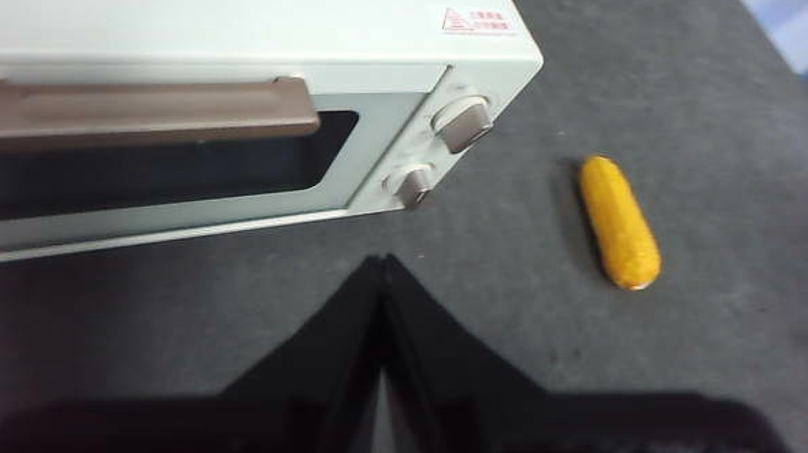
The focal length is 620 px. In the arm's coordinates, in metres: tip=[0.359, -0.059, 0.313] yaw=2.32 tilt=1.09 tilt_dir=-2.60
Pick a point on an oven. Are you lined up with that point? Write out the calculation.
Oven: pixel (204, 25)
Going straight down, the gripper lands: below the image
Gap right in the image ≈ -0.050 m
Gap up in the image ≈ 0.162 m
Image right, in the arm's axes = (cos(yaw), sin(yaw)) = (cos(2.32), sin(2.32)) = (-0.681, 0.732)
Image up, in the arm's axes = (-sin(yaw), cos(yaw)) = (-0.732, -0.681)
Move = gap right · image right + gap up · image up = -0.050 · (-0.681, 0.732) + 0.162 · (-0.732, -0.681) = (-0.085, -0.147) m
Goal = tip + move = (0.359, -0.059) + (-0.085, -0.147) = (0.274, -0.206) m
Distance to move = √((-0.085)² + (-0.147)²) = 0.170 m
Lined up (within 0.02 m)? 0.170 ≥ 0.02, so no
